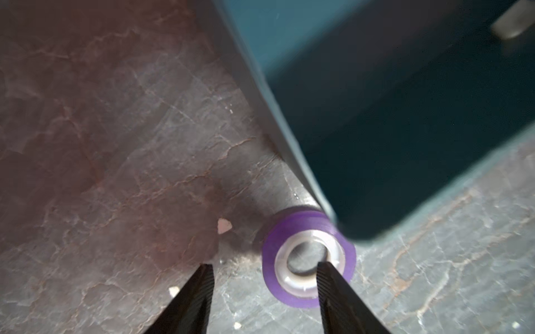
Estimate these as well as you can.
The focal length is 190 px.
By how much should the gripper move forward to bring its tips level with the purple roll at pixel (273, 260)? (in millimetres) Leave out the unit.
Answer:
7
